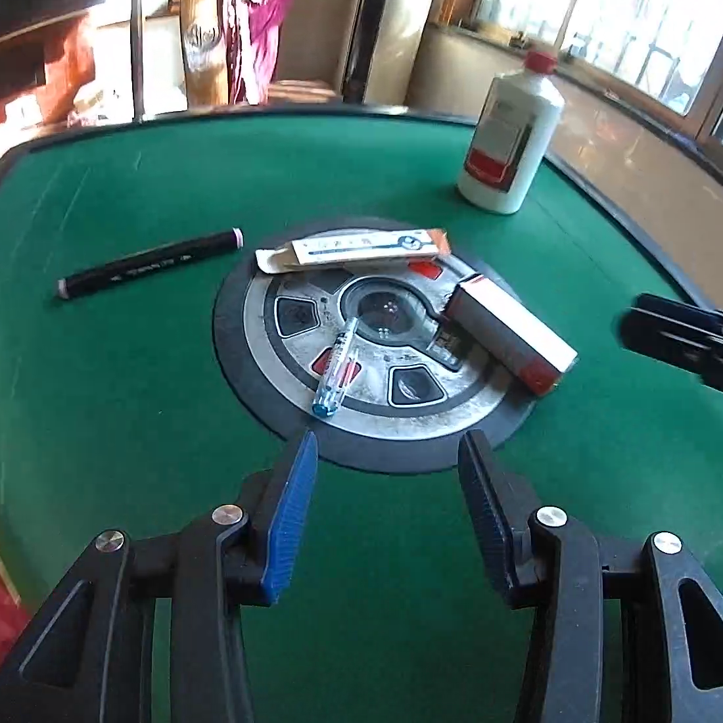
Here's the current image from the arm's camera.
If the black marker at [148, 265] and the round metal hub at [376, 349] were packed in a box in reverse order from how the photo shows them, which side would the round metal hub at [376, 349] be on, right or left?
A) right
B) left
B

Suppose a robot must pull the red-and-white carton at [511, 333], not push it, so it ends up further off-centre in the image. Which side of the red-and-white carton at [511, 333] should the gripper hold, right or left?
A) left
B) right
B

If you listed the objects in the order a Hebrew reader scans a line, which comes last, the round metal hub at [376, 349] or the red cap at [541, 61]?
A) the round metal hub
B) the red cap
A

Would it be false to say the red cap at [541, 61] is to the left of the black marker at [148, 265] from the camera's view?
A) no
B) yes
B

